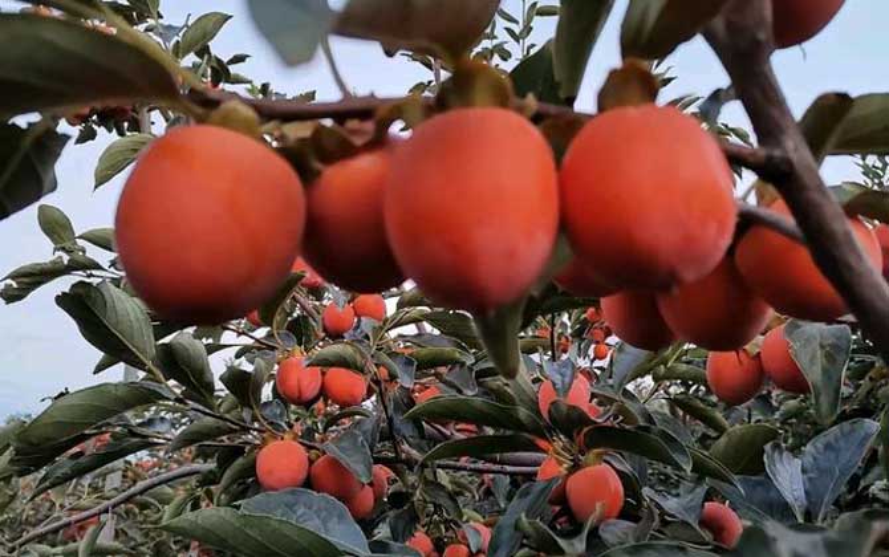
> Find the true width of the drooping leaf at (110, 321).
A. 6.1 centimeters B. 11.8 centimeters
A
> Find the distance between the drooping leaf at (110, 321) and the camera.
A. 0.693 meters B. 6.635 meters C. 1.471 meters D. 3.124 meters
C
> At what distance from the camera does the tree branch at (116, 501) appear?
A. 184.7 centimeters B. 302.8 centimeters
A
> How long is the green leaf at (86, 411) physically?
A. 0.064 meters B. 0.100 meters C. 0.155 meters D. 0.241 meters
C
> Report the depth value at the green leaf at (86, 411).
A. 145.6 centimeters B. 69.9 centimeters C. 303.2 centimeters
A
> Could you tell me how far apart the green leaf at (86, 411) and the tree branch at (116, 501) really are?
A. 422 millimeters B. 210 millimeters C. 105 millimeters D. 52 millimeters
A
